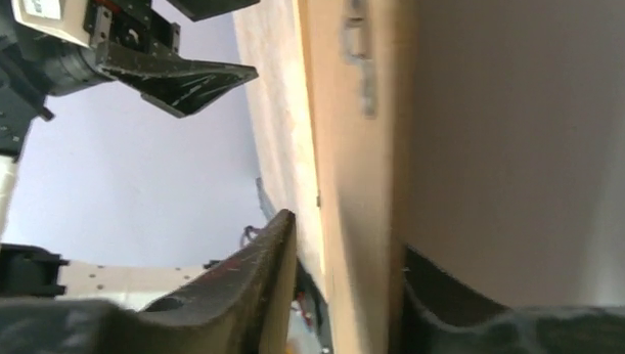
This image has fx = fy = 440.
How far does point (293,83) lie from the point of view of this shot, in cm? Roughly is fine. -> 49 cm from the camera.
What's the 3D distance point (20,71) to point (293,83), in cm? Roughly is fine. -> I get 25 cm.
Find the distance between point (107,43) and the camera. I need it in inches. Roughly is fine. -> It's about 13 in away.
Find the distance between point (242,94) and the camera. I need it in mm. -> 880 mm, roughly.
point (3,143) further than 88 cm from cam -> No
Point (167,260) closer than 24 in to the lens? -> No
